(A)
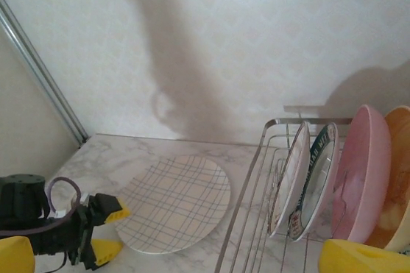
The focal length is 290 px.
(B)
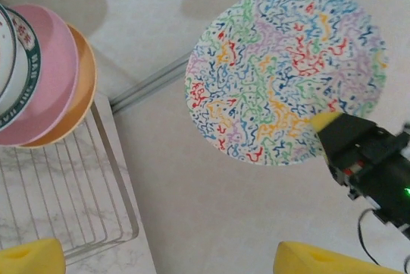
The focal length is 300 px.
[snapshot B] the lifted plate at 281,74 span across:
24.9 cm
